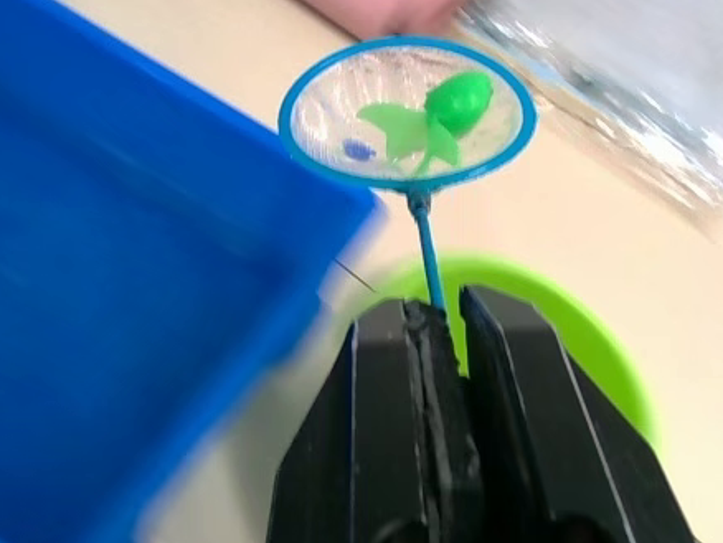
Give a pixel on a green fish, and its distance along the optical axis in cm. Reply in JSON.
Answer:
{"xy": [439, 106], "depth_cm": 18.5}

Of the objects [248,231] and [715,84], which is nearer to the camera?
[248,231]

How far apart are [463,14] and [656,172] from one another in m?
0.206

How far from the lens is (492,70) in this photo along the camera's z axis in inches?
7.59

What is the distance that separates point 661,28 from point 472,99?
0.457 meters

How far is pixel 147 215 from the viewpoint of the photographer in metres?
0.303

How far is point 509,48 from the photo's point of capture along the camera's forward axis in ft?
1.866

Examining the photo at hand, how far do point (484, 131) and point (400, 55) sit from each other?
0.038 m

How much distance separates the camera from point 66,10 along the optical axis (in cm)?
27.5

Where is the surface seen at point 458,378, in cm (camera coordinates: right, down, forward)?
(1.1, 1.2, 7.4)

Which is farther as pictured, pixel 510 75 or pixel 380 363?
pixel 510 75

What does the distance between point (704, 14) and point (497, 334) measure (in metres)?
0.568

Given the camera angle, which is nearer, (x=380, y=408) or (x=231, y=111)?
(x=380, y=408)

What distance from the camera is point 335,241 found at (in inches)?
9.67

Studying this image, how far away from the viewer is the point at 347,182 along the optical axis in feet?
0.575

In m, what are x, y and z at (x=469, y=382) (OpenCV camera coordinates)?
(0.013, 0.013, 0.076)

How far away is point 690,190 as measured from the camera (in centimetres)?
50.9

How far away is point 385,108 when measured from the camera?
188 mm
